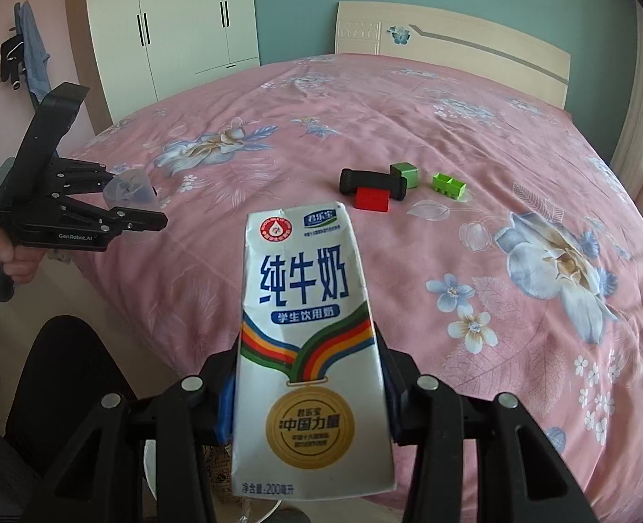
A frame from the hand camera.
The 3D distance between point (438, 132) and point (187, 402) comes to 634 mm.
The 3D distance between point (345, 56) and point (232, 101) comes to 1352 mm.
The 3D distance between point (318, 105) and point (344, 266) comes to 652 mm.
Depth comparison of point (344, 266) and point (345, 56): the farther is point (345, 56).
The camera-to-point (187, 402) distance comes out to 64 mm.
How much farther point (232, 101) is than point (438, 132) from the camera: 189 mm.
